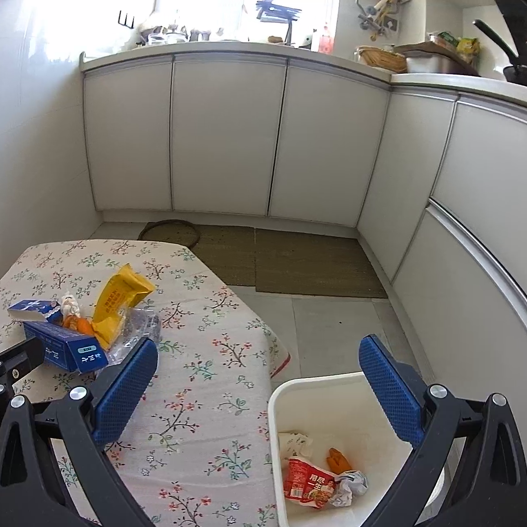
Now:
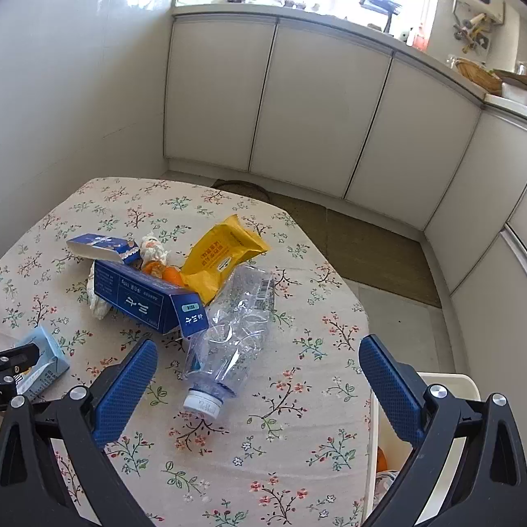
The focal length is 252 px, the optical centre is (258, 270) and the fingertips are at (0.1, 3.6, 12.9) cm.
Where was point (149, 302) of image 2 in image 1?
[57, 349]
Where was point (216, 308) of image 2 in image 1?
[115, 347]
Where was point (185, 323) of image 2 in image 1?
[81, 362]
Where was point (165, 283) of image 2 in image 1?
[71, 333]
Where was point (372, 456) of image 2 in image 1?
[274, 464]
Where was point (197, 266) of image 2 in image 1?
[103, 314]
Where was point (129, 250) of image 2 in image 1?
[51, 309]
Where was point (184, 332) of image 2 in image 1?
[82, 369]
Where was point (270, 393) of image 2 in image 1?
[165, 413]
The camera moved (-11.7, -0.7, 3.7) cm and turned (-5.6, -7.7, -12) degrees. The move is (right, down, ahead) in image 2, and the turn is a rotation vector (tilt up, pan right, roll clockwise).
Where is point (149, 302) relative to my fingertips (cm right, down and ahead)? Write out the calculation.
In image 1: (57, 349)
Lens distortion: too large to triangulate
Depth by eye ≈ 21.3 cm
Right of the camera ≈ -9.9 cm
Down from the camera ≈ 2.9 cm
Offset = (right, down, depth) - fingertips = (-9.9, 2.9, 21.3) - (0.1, 3.6, 12.9) = (-10.0, -0.7, 8.4) cm
Between the fingers? no
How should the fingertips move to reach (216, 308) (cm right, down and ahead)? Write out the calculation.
In image 1: (115, 347)
Lens distortion: too large to triangulate
Depth by eye ≈ 27.5 cm
Right of the camera = (x - centre x) * depth / focal length = (216 - 258) * 27.5 / 252 = -4.6 cm
Down from the camera = (y - centre y) * depth / focal length = (308 - 270) * 27.5 / 252 = 4.1 cm
Offset = (right, down, depth) - fingertips = (-4.6, 4.1, 27.5) - (0.1, 3.6, 12.9) = (-4.7, 0.5, 14.6) cm
Between the fingers? no
